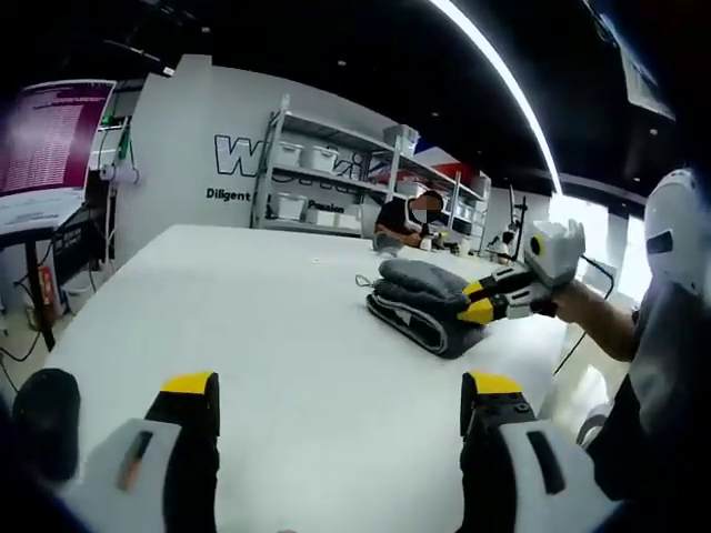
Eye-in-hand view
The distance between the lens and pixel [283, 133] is 7.7ft.
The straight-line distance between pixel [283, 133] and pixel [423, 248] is 6.9ft.
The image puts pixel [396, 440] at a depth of 0.4ft.
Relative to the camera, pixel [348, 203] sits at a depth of 10.5ft.
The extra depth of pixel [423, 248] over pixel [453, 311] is 3.9ft.
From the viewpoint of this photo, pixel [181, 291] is 0.9ft away.
